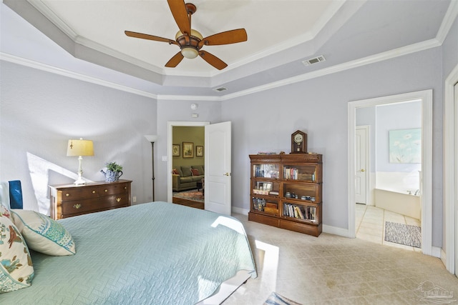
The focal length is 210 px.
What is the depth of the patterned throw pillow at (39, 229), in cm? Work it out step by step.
Edge pixels: (13, 222), (75, 247)
Actual span ≈ 42.0 cm
Span in pixels = √((75 - 13)² + (247 - 222)²) = 67 px
Depth = focal length × actual span / span in pixels = 210 × 42.0 / 67 = 131.6 cm
